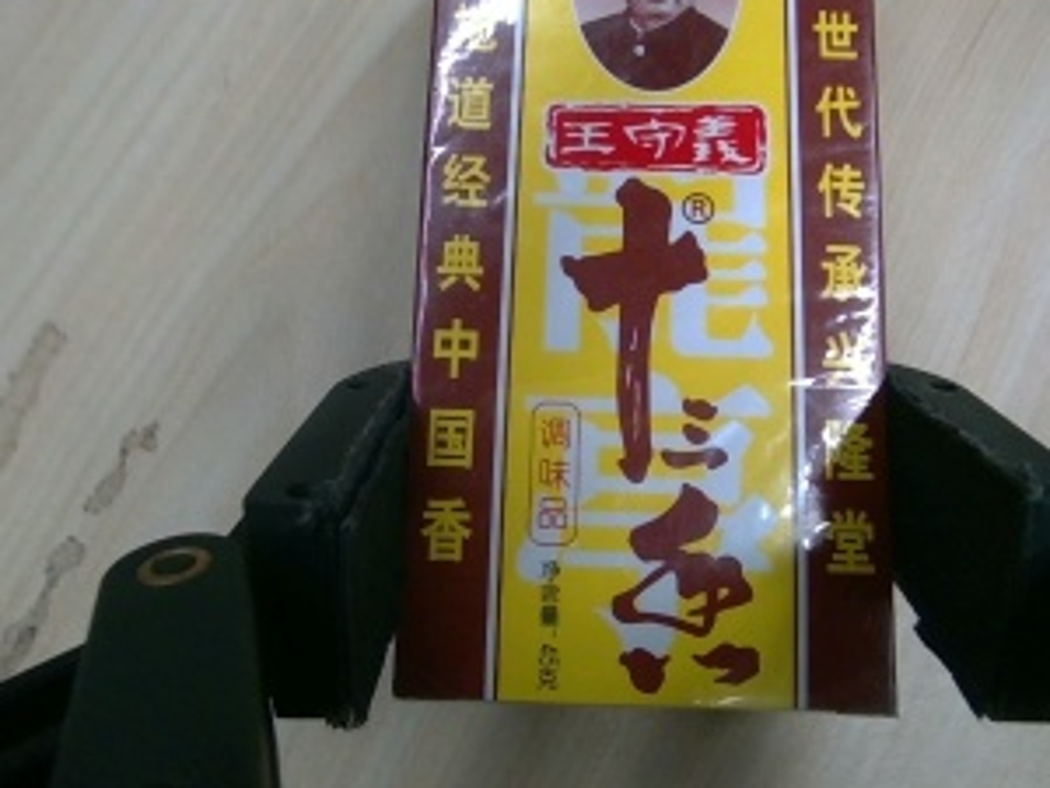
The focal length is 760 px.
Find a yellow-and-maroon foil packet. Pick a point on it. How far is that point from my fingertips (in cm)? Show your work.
Where the fingertips would meet: pixel (639, 418), depth: about 11.4 cm
Yellow-and-maroon foil packet: pixel (649, 530), depth: about 8.2 cm
Ahead = object depth - fingertip depth = 8.2 - 11.4 = -3.2 cm
Right of the fingertips: about -0.2 cm
Down from the fingertips: about 1.0 cm
Distance = sqrt(ahead^2 + right^2 + down^2) = sqrt((-3.2)^2 + (-0.2)^2 + 1.0^2) = 3.4 cm
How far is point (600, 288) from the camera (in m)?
0.09
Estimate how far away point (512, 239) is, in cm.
8.7
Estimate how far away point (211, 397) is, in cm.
13.6
